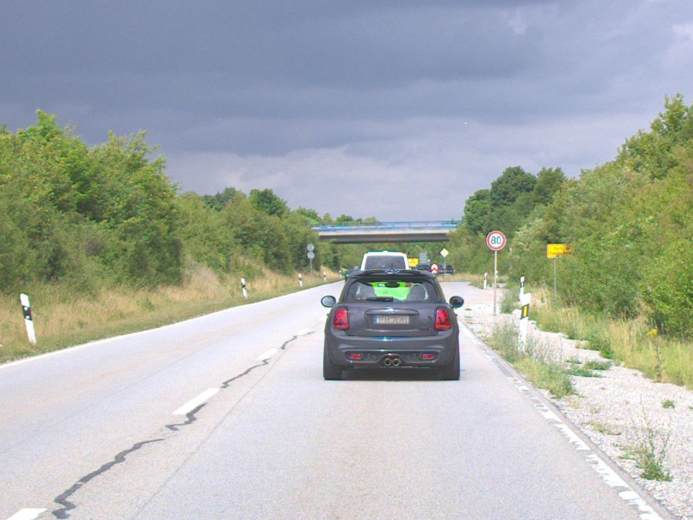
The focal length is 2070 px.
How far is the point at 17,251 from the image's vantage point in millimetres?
57010

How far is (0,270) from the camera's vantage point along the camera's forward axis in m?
52.8

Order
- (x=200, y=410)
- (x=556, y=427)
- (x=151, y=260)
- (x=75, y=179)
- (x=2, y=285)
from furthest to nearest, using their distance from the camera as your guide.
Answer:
(x=151, y=260), (x=75, y=179), (x=2, y=285), (x=200, y=410), (x=556, y=427)

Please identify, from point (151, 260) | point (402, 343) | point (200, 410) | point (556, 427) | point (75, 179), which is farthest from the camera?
point (151, 260)

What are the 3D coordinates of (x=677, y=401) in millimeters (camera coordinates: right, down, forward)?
(4031, 1714, 25057)

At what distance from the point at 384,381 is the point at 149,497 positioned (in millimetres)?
13212

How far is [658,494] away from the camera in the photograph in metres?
13.9

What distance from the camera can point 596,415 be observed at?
840 inches

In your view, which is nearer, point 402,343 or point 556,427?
point 556,427

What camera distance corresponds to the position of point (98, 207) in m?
79.1

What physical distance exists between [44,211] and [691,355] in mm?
31367

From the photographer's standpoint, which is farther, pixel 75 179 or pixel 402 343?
pixel 75 179

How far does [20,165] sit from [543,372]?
36.6 m

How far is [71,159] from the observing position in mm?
70246

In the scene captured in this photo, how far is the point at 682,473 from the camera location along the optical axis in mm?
15421

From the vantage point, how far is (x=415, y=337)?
25002 millimetres

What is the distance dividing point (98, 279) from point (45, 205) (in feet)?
14.8

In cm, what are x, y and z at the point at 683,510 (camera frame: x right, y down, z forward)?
(213, 157, 1304)

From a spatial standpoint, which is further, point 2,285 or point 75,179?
point 75,179

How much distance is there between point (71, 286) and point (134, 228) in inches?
673

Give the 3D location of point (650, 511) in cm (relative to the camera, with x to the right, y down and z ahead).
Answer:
(188, 154, 1275)

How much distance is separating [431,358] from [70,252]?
3905 cm

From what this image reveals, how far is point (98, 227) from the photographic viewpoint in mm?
73088
